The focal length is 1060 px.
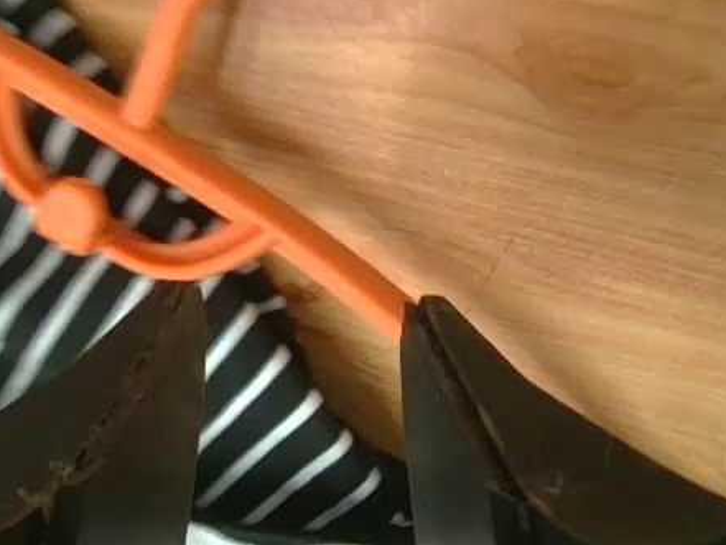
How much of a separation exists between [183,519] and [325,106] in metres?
0.09

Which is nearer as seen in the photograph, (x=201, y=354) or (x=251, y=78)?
(x=201, y=354)

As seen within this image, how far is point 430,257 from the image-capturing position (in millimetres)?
194

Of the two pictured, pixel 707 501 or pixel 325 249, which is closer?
pixel 707 501

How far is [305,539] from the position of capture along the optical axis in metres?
0.21

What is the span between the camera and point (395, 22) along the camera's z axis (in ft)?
0.57

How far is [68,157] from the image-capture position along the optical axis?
0.636 ft

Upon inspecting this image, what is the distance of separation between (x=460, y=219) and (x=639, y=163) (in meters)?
0.03

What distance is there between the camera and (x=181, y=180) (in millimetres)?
183

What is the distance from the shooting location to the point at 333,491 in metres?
0.21

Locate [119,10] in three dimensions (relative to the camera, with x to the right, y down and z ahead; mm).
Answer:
(-45, -48, 190)

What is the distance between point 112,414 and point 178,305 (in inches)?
1.44

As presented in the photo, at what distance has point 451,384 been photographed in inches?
4.10

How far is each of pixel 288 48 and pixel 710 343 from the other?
87 millimetres

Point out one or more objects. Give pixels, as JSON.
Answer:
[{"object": "orange hanger", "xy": [71, 213]}]

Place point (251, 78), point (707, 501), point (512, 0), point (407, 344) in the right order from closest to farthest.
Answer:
point (707, 501)
point (407, 344)
point (512, 0)
point (251, 78)

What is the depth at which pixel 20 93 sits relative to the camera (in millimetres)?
187

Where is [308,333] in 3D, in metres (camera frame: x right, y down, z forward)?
(-0.011, 0.012, 0.210)
